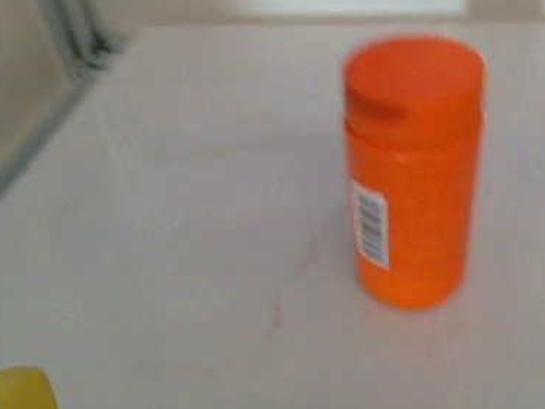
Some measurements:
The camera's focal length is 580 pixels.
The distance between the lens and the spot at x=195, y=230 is 0.310 m.
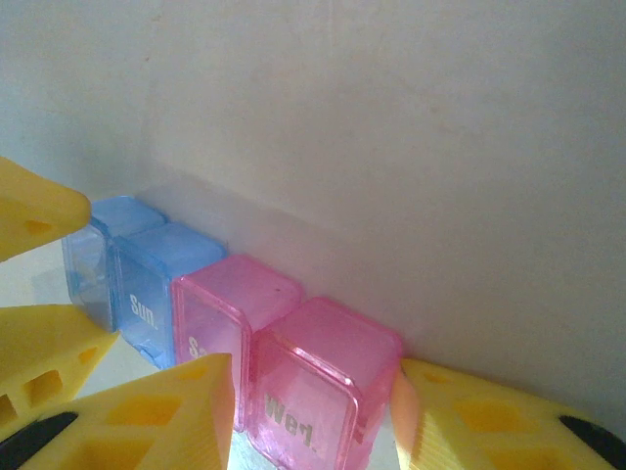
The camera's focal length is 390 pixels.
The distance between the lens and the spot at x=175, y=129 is 0.113 m.
